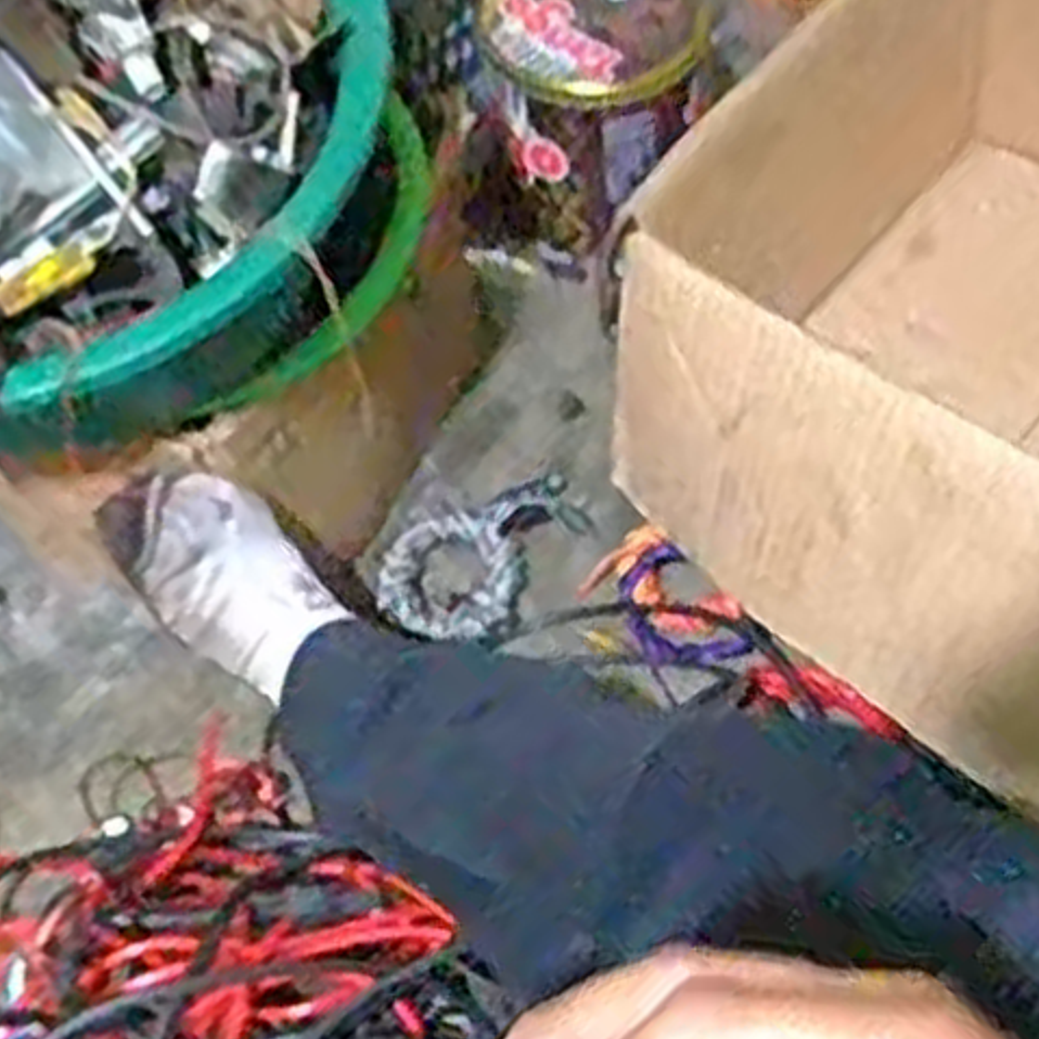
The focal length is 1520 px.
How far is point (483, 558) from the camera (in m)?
0.92
